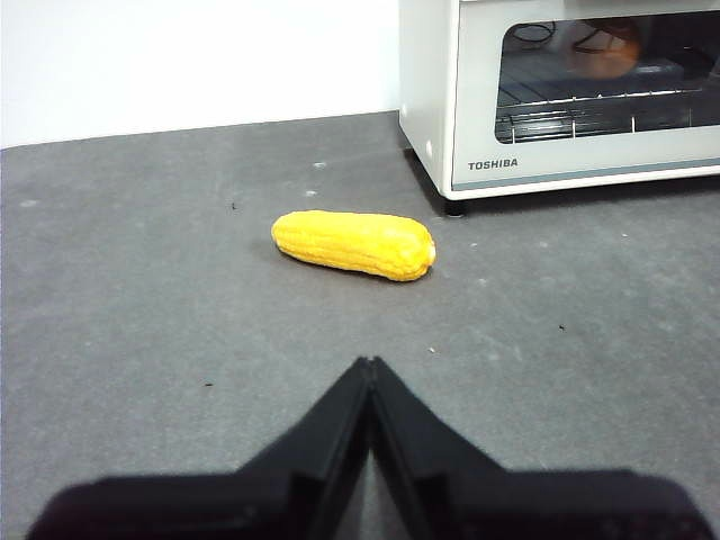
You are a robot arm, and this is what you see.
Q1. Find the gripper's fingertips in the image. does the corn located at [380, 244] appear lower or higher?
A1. higher

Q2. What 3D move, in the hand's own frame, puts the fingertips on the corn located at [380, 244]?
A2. 0.8cm right, 3.6cm down and 23.4cm forward

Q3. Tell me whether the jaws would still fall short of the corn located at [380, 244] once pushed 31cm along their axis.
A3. no

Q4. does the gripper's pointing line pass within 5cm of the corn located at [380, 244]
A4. yes

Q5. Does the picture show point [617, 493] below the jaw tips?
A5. yes

